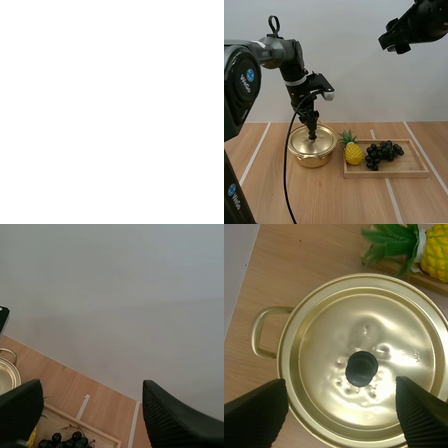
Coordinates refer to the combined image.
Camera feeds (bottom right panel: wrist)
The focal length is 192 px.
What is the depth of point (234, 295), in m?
0.258
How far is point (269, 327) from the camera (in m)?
0.265
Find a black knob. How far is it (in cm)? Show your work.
Position in the image: (362, 368)
Edges: (348, 360), (373, 376)
Apparent span = √((373 - 348)² + (376 - 360)²) = 30 px
True span ≈ 2.5 cm
Distance = focal length · true span / apparent span = 192 · 2.5 / 30 = 16.0 cm
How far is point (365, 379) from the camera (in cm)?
15.4
